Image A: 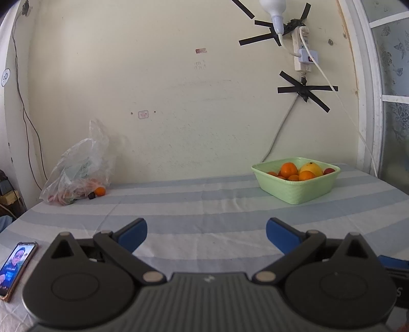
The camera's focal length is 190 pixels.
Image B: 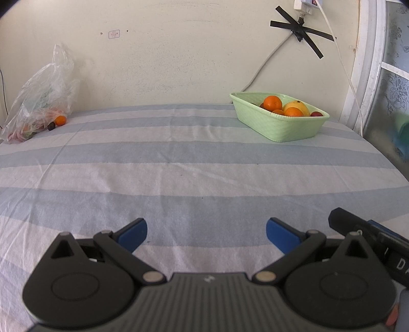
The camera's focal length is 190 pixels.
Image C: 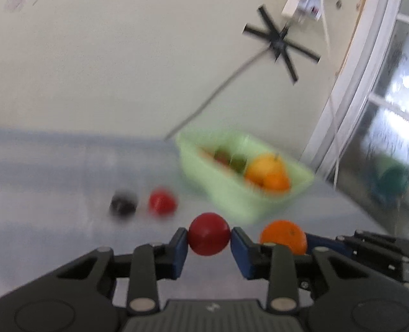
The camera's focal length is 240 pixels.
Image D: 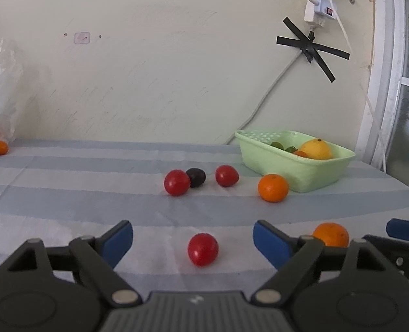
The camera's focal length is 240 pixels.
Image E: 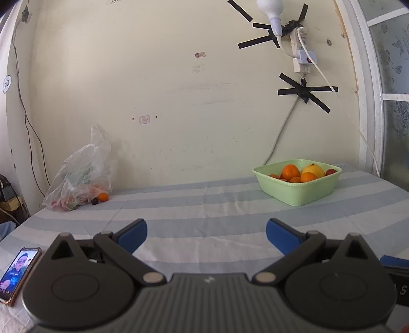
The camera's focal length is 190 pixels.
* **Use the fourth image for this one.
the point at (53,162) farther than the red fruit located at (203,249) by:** 155 mm
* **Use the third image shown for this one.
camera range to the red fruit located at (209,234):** 146 mm
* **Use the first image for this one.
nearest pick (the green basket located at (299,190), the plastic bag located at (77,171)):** the green basket
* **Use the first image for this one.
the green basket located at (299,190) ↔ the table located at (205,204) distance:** 189 mm
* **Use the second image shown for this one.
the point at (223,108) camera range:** 448 mm
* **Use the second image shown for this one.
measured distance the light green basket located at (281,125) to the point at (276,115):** 22 mm
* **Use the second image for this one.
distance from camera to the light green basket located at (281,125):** 281 mm
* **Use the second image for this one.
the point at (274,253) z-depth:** 154 mm
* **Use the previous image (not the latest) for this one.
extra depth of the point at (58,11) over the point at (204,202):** 82 mm
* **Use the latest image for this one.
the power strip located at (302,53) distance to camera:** 400 mm
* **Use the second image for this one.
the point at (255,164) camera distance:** 254 mm
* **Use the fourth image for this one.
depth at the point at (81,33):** 383 mm
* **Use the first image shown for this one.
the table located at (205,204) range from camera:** 388 mm
